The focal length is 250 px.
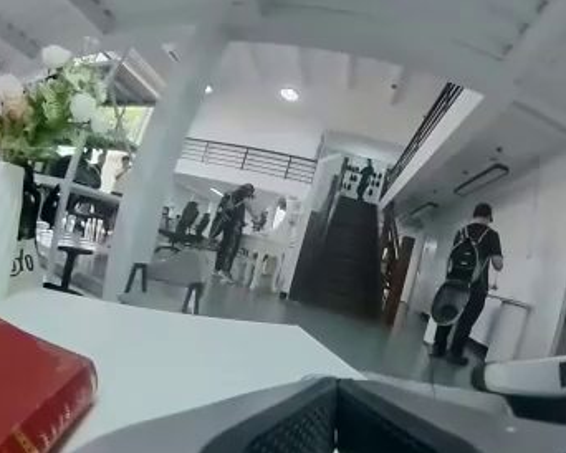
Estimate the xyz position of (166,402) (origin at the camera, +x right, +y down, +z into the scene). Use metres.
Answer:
(-0.135, 0.185, 0.227)

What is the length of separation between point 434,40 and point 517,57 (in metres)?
0.647

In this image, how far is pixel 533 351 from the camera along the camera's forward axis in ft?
4.769

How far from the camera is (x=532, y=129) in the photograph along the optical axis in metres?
1.797

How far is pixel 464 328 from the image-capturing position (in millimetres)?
1985

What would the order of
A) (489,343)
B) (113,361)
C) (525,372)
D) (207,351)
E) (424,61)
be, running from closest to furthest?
(525,372) < (113,361) < (207,351) < (424,61) < (489,343)

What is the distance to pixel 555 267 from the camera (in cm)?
153.2

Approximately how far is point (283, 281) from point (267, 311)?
889mm

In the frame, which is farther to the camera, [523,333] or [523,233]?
[523,233]

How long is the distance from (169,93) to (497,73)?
8.352 feet

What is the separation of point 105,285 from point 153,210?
64.6cm

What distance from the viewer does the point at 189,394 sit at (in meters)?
0.254

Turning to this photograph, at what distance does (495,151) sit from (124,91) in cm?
395.8

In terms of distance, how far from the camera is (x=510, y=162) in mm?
2483

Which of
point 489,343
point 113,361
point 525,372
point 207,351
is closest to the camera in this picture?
point 525,372

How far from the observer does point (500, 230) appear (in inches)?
104.21

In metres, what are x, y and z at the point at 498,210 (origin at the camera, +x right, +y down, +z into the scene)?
(3.053, -0.320, 2.791)

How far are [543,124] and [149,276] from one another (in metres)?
3.776

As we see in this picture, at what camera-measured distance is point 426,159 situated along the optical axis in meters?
3.046

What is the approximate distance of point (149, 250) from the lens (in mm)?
1840

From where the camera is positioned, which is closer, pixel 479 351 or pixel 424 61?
pixel 424 61

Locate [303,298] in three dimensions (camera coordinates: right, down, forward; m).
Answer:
(0.295, 1.088, 3.664)
